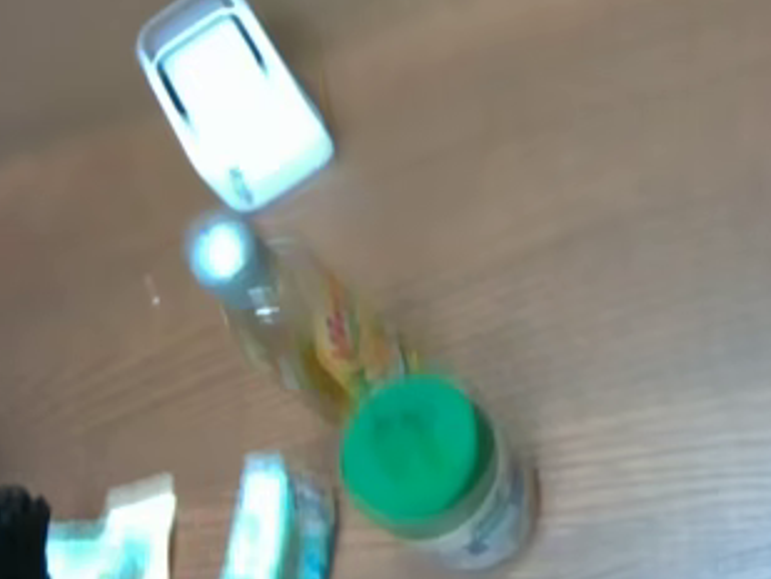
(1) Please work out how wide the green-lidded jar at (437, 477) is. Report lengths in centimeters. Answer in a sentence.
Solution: The width of the green-lidded jar at (437, 477) is 6.1 centimeters.
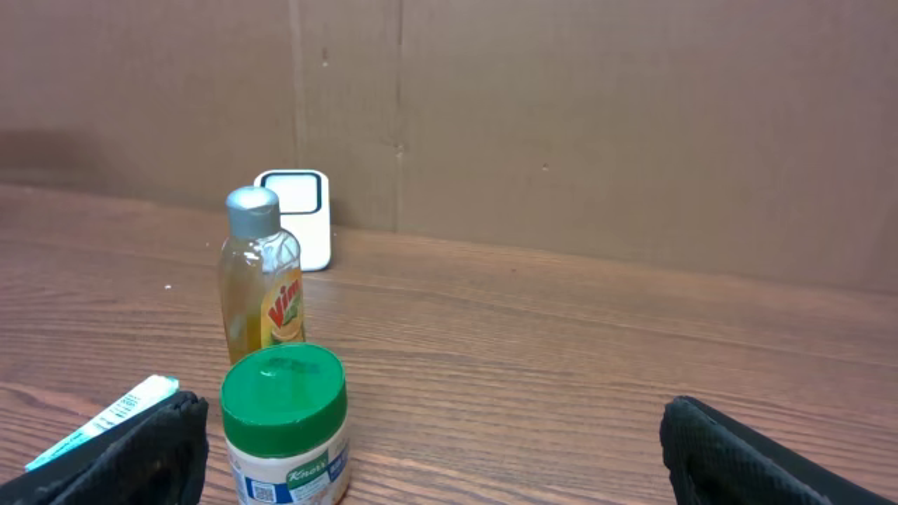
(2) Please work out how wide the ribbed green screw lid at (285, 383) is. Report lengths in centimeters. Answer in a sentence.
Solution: The width of the ribbed green screw lid at (285, 383) is 6.2 centimeters.
